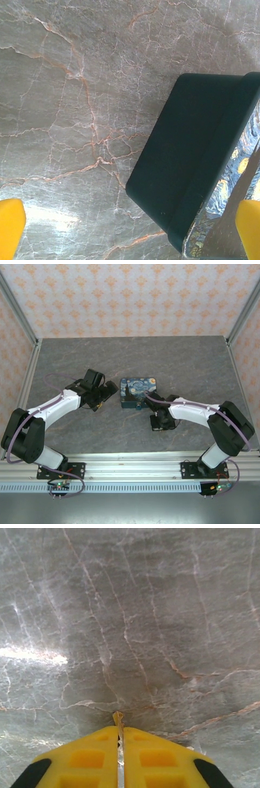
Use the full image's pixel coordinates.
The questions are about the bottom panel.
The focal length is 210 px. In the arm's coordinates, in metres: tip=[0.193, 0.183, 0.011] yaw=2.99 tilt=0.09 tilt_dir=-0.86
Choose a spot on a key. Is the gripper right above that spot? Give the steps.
Key: pixel (118, 717)
Where the gripper would land: (122, 735)
Gap right in the image ≈ -0.002 m
Gap up in the image ≈ 0.010 m
Image right, in the arm's axes = (cos(yaw), sin(yaw)) = (cos(2.99), sin(2.99)) = (-0.989, 0.151)
Image up, in the arm's axes = (-sin(yaw), cos(yaw)) = (-0.151, -0.989)
Move = gap right × image right + gap up × image up = -0.002 × (-0.989, 0.151) + 0.010 × (-0.151, -0.989) = (0.000, -0.010) m
Goal = tip + move = (0.193, 0.183) + (0.000, -0.010) = (0.193, 0.173) m
Distance to move = √(0.000² + (-0.010)²) = 0.010 m
Lined up (within 0.02 m)? 0.010 < 0.02, so yes
